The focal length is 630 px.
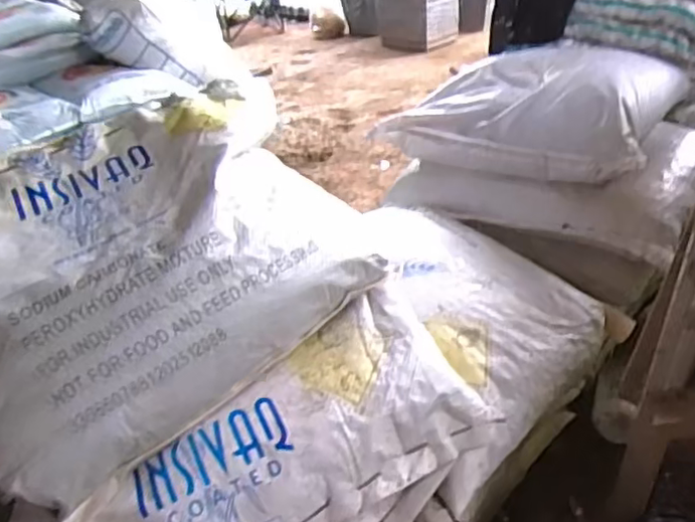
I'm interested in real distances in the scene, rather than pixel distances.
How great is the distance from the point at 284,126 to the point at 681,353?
195.6 cm

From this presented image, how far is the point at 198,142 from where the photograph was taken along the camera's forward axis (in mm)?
663

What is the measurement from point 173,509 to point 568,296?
0.542m

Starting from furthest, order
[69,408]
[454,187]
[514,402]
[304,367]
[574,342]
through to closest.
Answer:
[454,187] > [574,342] > [514,402] > [304,367] > [69,408]

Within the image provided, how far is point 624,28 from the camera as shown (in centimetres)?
114.0

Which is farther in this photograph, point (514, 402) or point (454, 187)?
point (454, 187)

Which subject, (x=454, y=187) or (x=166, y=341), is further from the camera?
(x=454, y=187)

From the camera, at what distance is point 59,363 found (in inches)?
20.88

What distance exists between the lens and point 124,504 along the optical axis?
557 mm

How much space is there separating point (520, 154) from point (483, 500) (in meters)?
0.511

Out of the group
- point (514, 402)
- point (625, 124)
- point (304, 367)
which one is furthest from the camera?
point (625, 124)

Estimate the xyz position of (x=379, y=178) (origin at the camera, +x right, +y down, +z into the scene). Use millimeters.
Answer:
(101, -248, 1876)

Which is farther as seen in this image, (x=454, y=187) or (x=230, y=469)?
(x=454, y=187)

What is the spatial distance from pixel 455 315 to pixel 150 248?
0.371 meters

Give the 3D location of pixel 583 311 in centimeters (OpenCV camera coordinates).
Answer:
(31.1, 6.6, 80.5)

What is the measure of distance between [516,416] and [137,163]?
50.1 centimetres

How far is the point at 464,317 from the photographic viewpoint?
29.96 inches

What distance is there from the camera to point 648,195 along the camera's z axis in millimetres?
902

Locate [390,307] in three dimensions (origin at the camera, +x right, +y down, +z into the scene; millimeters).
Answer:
(51, 52, 710)

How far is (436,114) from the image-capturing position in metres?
1.054

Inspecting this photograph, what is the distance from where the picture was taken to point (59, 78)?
2173 millimetres

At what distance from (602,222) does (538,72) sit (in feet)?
1.065

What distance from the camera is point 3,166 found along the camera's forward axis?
2.281 ft
